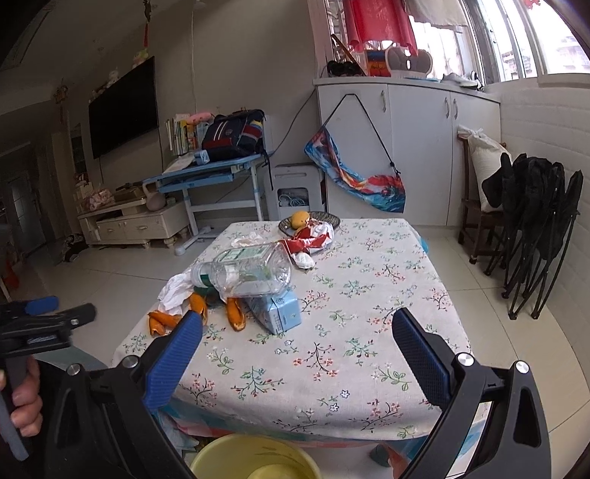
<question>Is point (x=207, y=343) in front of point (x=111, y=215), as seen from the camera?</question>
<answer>yes</answer>
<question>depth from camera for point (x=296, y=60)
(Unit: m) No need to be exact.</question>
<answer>1.2 meters</answer>
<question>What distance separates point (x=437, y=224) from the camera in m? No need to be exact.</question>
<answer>1.3 meters</answer>
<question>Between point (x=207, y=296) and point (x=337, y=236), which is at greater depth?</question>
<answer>point (x=337, y=236)</answer>
